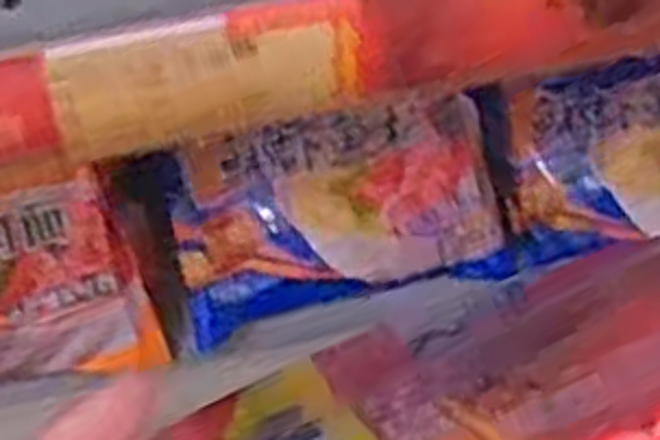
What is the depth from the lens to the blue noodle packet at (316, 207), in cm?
56.6
